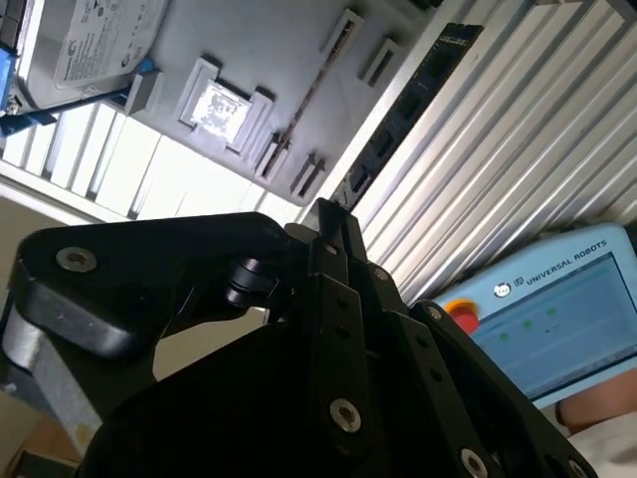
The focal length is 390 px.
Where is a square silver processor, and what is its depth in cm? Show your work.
Position in the image: (220, 114)
Opposite edges: (198, 99), (243, 123)
Apparent size = √((243 − 198)² + (123 − 99)²) = 51 px
True size ≈ 3.9 cm
Depth = focal length × true size / apparent size = 390 × 3.9 / 51 = 29.8 cm
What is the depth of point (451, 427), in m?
0.07
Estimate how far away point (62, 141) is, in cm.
33.8
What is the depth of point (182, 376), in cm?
6.8
